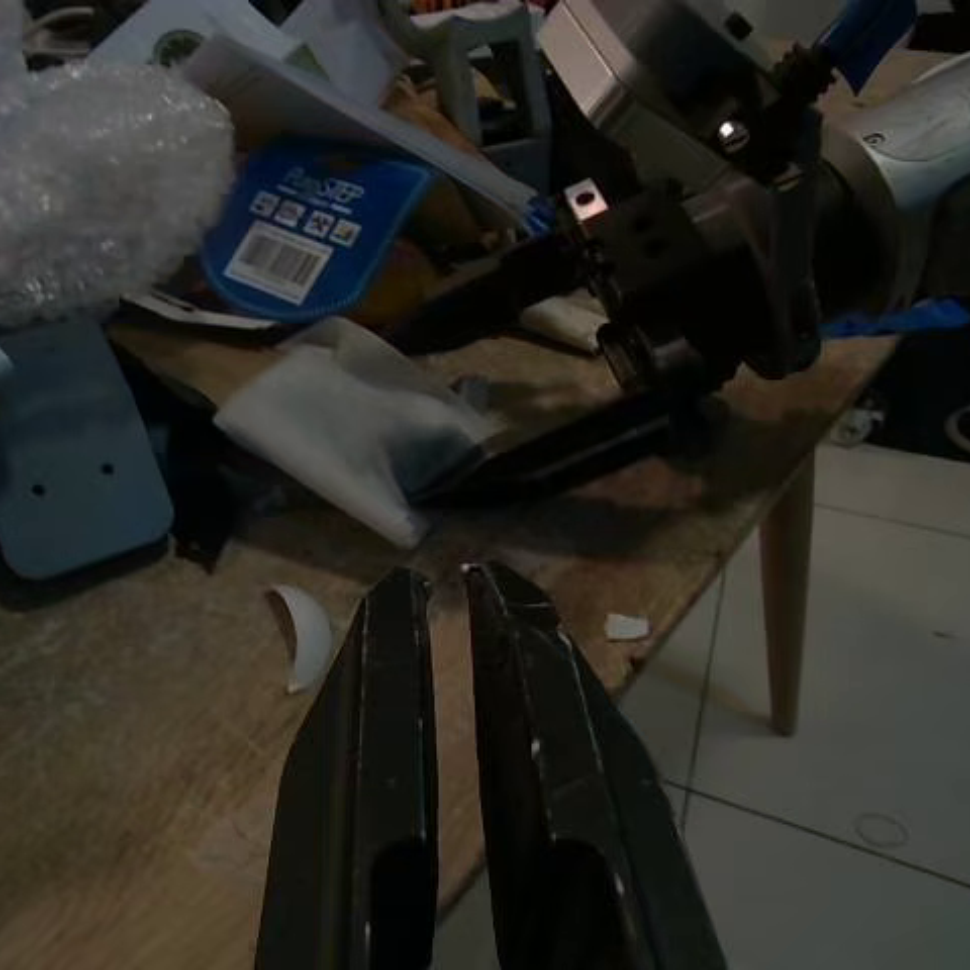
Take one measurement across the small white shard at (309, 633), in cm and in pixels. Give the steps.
True span ≈ 1.5 cm
Endpoints: (284, 639), (334, 629)
Apparent span = sqrt((334 - 284)^2 + (639 - 629)^2) = 51 px
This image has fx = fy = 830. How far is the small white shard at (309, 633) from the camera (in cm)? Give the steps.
Depth = focal length * true span / apparent span = 830 * 1.5 / 51 = 24.4 cm
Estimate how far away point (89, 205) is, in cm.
21.3
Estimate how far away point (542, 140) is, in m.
0.37
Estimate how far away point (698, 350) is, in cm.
23.0
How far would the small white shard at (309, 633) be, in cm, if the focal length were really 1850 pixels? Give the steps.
Depth = focal length * true span / apparent span = 1850 * 1.5 / 51 = 54.4 cm
